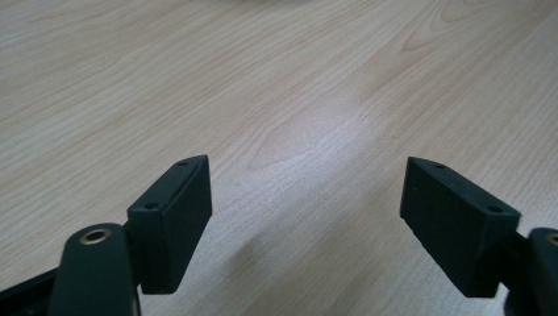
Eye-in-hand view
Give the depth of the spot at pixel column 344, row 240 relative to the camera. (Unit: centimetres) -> about 11.9 cm
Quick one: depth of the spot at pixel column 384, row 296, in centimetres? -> about 10.6 cm
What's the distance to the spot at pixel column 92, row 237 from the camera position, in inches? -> about 2.5 in
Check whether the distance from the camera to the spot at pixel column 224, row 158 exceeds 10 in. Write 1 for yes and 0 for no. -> 0
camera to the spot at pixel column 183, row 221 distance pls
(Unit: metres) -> about 0.077 m
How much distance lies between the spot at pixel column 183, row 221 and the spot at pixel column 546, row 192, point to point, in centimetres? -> about 15.2 cm
